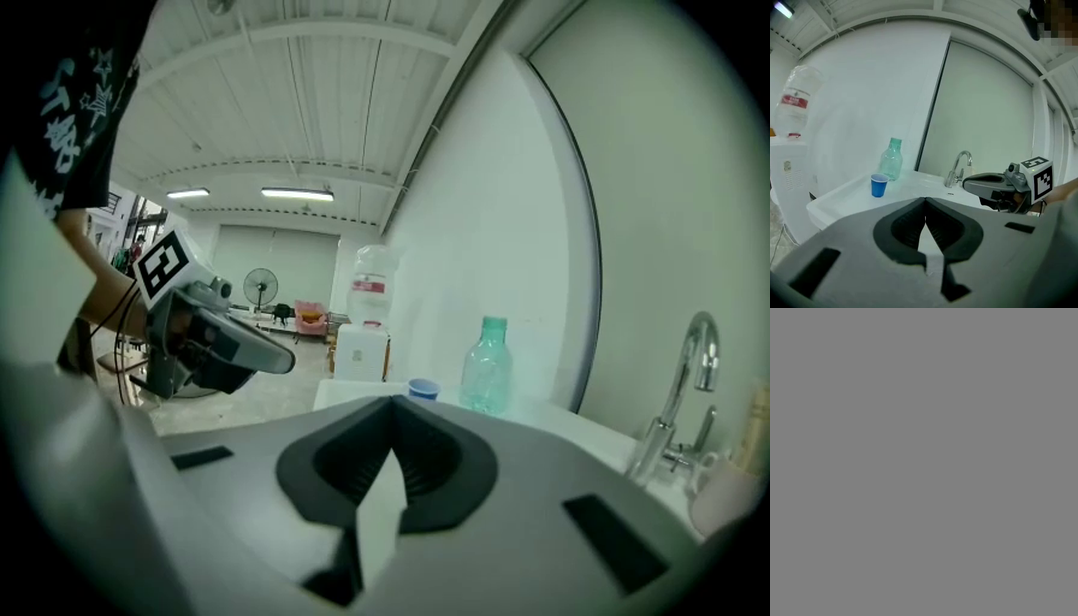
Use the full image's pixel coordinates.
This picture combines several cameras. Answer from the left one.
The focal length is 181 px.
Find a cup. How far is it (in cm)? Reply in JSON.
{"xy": [421, 389], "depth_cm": 36.6}
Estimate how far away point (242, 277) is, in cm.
394.6
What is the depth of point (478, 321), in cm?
66.6
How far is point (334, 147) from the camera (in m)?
1.903
